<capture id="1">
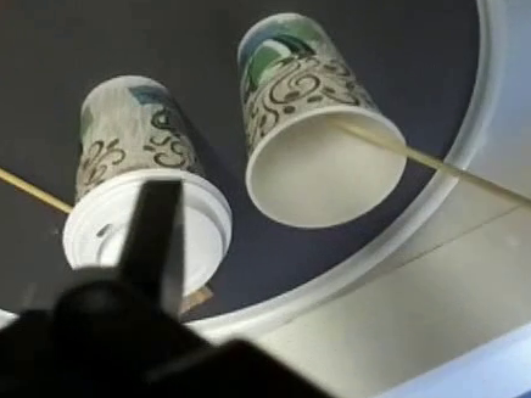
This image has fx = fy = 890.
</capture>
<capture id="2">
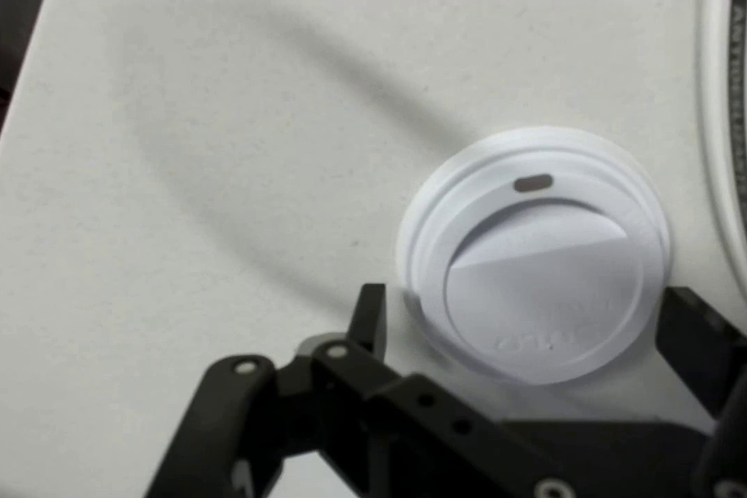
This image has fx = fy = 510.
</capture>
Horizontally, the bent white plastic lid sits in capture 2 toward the right.
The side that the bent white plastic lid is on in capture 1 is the left.
